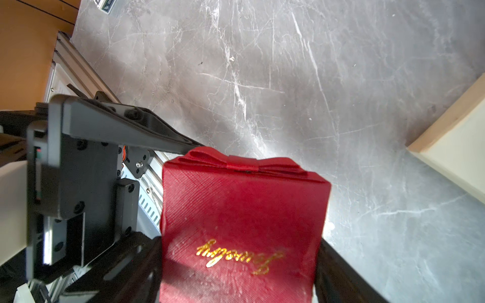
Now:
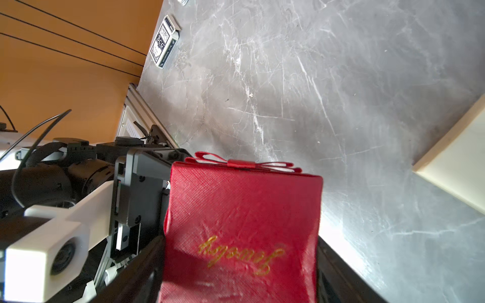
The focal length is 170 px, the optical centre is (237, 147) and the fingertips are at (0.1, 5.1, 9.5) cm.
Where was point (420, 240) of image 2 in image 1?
[403, 219]
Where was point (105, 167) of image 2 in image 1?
[15, 142]
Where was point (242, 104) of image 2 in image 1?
[221, 70]
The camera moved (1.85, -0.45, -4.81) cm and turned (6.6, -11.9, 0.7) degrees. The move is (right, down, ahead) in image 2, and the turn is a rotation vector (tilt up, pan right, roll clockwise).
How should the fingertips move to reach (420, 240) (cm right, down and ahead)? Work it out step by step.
Match in image 1: (403, 219)
Lens distortion: small
Corrected for the turn = (403, 219) rotated by (-6.6, 11.9, -0.7) degrees = (510, 267)
Shift in x = 510 - 420 = 90 px
Pixels from centre = 510 - 237 = 273 px
Depth = (focal length * move right - pixels from centre * move ahead) / shift = (170 * 1.85 - 273 * (-4.81)) / 90 = (314.5 - (-1313.13)) / 90 = 1627.63 / 90 = 18.1 cm
Right of the camera ≈ 19.6 cm
Down from the camera ≈ 9.3 cm
From the fingertips = (right, down, depth) - fingertips = (19.6, 9.3, 18.1) - (0.1, 5.1, 9.5) = (19.5, 4.2, 8.6) cm
Would the fingertips close on that exact spot? no
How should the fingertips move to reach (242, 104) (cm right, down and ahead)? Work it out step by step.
Match in image 1: (221, 70)
Lens distortion: small, but non-square pixels can throw off triangulation
Depth by eye ≈ 31.6 cm
Right of the camera ≈ 1.0 cm
Down from the camera ≈ -7.5 cm
From the fingertips = (right, down, depth) - fingertips = (1.0, -7.5, 31.6) - (0.1, 5.1, 9.5) = (0.9, -12.6, 22.1) cm
Would the fingertips close on that exact spot? no
